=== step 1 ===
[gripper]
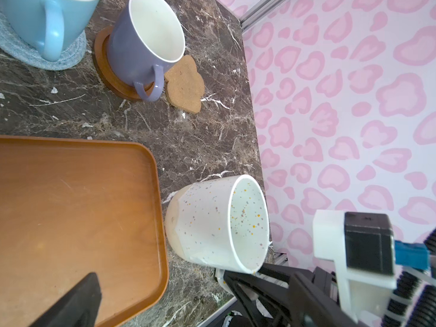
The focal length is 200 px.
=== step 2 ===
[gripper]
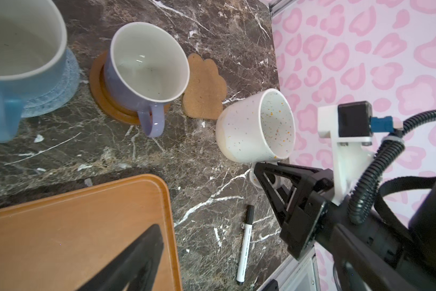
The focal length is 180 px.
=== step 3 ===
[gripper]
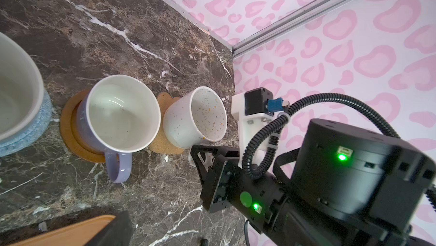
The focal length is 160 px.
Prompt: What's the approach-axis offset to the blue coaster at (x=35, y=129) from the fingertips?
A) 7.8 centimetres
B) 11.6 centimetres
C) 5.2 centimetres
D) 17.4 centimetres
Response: B

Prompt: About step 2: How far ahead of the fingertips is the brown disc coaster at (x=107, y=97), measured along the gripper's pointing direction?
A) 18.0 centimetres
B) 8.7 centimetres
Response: A

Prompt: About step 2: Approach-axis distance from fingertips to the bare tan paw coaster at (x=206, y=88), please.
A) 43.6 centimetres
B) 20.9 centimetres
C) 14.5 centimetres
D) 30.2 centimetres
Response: D

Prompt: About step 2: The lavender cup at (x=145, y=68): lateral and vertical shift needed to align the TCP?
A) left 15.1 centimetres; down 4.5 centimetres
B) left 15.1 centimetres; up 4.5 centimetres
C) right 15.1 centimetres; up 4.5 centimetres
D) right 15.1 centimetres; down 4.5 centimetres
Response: B

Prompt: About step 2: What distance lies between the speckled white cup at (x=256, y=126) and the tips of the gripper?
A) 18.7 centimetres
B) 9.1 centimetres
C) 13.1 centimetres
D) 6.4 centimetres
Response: C

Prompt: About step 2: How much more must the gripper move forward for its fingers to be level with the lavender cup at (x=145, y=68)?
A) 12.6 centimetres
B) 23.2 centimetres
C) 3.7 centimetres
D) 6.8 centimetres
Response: B

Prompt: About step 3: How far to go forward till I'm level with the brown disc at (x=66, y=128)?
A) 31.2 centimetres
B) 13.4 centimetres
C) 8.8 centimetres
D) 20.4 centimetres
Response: B

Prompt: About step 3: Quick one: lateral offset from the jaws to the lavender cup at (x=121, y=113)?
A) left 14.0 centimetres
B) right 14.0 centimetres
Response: A

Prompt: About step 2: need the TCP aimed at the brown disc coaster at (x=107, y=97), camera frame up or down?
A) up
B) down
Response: A

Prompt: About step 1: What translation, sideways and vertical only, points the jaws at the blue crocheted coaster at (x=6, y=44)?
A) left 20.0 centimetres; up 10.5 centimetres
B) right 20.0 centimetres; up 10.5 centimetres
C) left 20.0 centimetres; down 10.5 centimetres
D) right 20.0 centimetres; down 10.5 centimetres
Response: A

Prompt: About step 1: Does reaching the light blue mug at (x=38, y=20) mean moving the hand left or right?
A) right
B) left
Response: B

